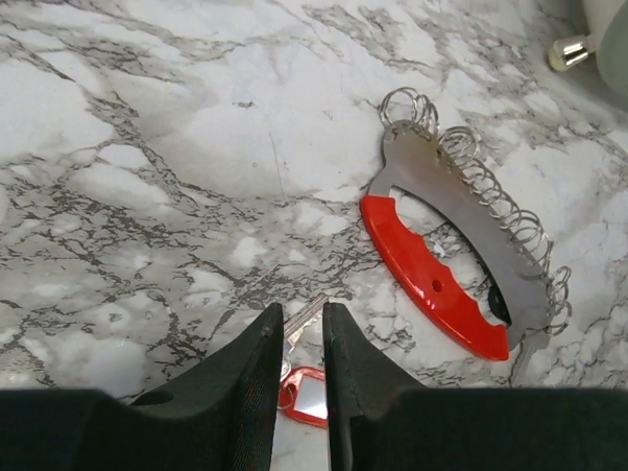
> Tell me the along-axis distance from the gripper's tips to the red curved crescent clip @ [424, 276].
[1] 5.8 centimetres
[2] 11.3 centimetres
1
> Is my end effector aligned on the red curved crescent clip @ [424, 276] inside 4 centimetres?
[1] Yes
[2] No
2
